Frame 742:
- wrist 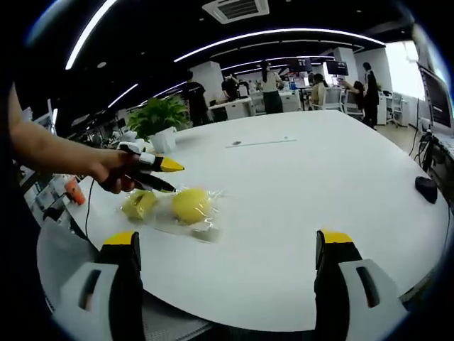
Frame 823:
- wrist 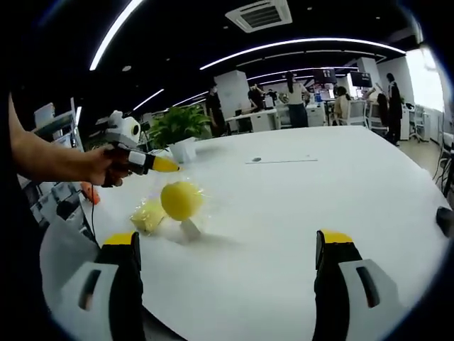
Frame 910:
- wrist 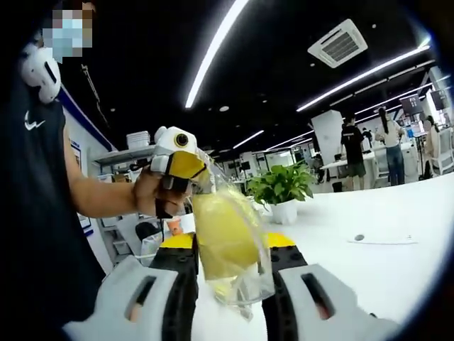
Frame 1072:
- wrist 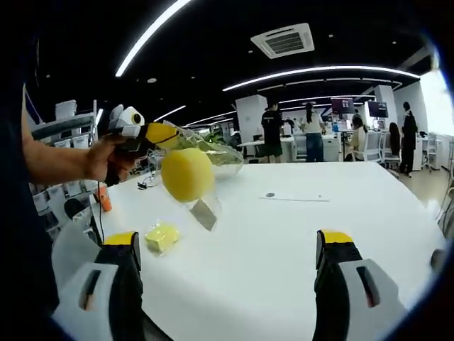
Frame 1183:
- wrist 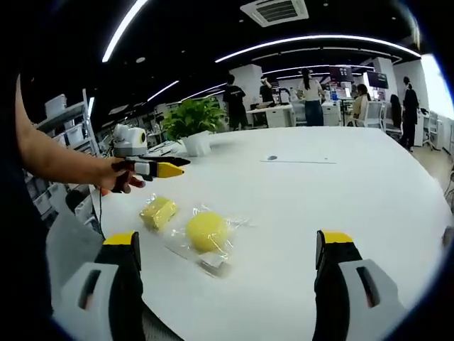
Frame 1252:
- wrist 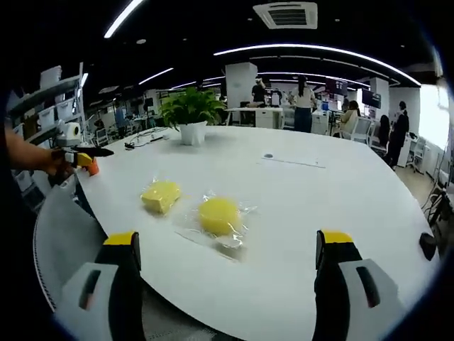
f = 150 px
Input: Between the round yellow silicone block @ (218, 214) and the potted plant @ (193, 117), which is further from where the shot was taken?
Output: the potted plant
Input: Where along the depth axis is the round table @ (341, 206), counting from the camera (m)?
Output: 0.299 metres
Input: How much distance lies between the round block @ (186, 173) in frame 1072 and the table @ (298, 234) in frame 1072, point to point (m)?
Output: 0.334 metres
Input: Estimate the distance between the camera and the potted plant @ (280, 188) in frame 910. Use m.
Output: 0.671 metres
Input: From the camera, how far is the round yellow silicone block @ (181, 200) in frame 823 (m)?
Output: 0.260 metres
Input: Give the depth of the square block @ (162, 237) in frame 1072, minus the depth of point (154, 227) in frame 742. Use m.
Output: 0.059 metres
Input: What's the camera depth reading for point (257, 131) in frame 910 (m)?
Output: 5.523 metres
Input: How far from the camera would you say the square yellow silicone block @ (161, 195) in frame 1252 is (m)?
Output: 0.342 metres
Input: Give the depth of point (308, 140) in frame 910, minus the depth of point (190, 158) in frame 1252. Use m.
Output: 4.903 metres
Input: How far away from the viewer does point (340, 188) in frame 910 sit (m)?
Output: 2.786 metres
